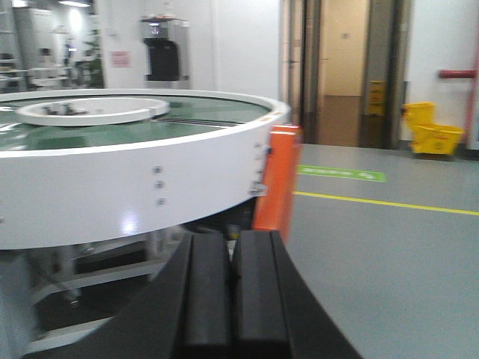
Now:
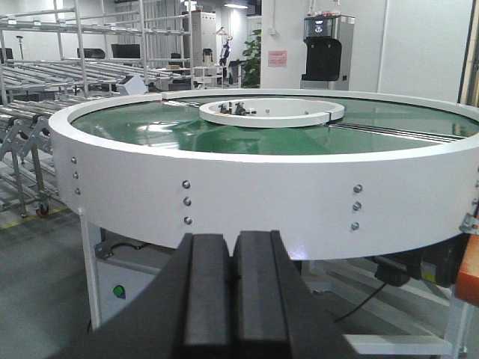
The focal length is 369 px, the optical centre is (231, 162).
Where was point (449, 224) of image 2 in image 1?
[240, 190]
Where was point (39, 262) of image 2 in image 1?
out of view
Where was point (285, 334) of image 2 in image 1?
on the gripper
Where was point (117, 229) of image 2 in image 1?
out of view
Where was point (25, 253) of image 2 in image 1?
out of view
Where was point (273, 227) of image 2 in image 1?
[86, 213]
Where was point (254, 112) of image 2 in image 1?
[84, 112]
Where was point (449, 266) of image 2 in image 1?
[247, 224]
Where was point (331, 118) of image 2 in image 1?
[155, 114]
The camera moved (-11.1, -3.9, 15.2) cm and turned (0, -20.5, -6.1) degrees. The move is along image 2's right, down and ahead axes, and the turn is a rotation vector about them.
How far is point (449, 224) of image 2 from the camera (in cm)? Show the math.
In image 1: (240, 190)
Lens distortion: small
Without the rotation = (240, 190) rotated by (0, 20.5, 6.1) degrees = (376, 200)
Disparity in x = 376 − 449 = -73 px
Pixels from centre = 376 − 231 = 145 px
Depth = (focal length × move right − pixels from centre × move ahead) ÷ disparity = (369 × (-11.1) − 145 × 15.2) ÷ (-73) = (-4095.9 − 2204) ÷ (-73) = -6299.9 ÷ (-73) = 86.3 cm
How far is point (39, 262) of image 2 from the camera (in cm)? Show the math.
In image 1: out of view, so can't triangulate
Depth ≈ 188.7 cm
